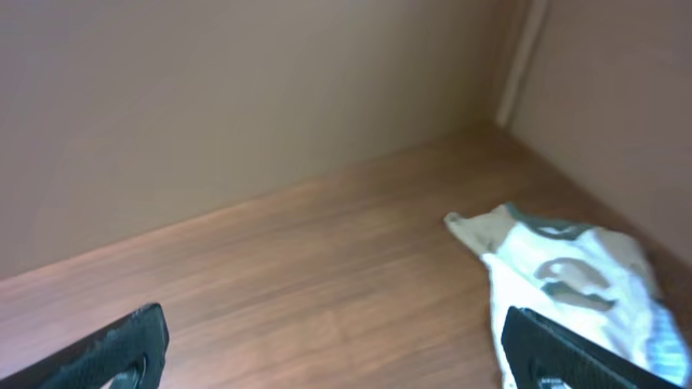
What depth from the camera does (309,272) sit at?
554 mm

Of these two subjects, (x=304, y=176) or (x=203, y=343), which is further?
(x=304, y=176)

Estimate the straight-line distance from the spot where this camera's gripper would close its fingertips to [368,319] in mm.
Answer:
419

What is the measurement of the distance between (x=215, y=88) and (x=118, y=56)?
0.13m

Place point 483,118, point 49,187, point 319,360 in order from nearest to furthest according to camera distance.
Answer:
point 319,360, point 49,187, point 483,118

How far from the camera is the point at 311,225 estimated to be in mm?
625

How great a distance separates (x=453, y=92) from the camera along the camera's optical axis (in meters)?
0.69

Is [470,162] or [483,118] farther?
[483,118]

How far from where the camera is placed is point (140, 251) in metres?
0.63

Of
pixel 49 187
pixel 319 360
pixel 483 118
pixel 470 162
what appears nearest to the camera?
pixel 319 360

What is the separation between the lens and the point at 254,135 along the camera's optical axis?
606mm

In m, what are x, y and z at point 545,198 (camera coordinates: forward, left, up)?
(0.607, -0.353, -0.009)

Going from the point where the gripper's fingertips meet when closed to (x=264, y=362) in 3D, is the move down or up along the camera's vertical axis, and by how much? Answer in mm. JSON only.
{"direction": "down", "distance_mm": 189}

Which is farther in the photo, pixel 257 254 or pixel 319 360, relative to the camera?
pixel 257 254

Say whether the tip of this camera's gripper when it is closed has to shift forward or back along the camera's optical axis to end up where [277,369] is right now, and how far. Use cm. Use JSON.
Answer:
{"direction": "forward", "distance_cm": 35.8}

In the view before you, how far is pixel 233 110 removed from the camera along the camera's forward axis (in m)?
0.56

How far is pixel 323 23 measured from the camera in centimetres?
51.8

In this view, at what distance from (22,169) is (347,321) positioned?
52.3cm

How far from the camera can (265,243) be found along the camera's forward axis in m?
0.61

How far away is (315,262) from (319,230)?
0.07 m

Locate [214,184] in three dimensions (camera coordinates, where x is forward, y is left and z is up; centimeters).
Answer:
(64.2, 23.5, 1.7)

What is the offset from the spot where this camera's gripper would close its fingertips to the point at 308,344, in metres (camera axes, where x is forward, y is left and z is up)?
(0.377, 0.046, -0.169)

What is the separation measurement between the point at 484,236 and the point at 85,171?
25.11 inches

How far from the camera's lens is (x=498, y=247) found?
1.767ft

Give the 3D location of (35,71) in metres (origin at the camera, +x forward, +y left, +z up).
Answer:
(0.437, 0.387, 0.153)

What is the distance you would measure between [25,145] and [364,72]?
516 mm

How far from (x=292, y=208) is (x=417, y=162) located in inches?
10.58
